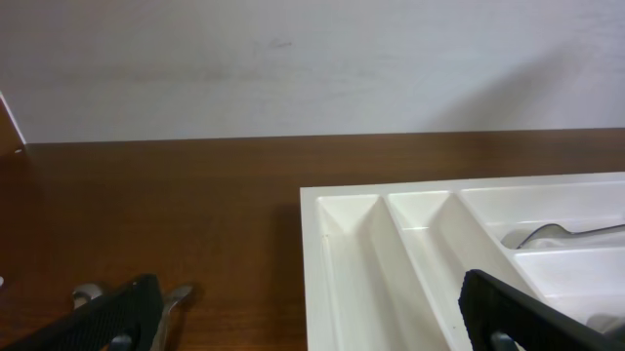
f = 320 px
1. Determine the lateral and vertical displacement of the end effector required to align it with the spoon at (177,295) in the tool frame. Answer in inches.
5.0 in to the left, 6.1 in down
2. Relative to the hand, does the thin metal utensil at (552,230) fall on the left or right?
right
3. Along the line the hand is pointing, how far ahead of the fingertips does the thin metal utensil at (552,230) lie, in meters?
approx. 0.227 m
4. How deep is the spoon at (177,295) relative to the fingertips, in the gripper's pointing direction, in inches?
approx. 5.6 in
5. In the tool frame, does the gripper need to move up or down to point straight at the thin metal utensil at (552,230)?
down
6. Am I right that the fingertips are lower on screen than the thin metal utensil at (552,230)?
yes
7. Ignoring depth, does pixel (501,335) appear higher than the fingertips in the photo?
no
